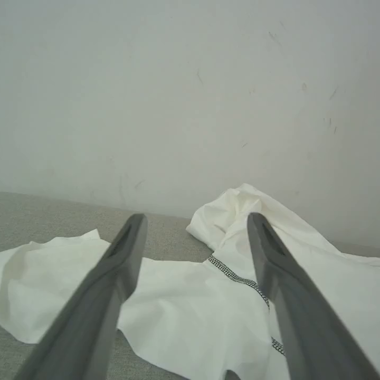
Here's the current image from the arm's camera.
<question>Report the point-to-point distance between the wall at (186, 95) and point (60, 130). (in cm)</question>
<answer>24.5 centimetres</answer>
<question>Need depth of the wall at (186, 95) from the camera. (in cm)</question>
<answer>47.9 centimetres</answer>
<question>How far does point (141, 96) lie from the point of view of this shot, in cm?</question>
<answer>47.8 centimetres</answer>
<question>Where along the depth axis is point (271, 53), counting from the camera, in cm?</question>
<answer>45.1 centimetres</answer>
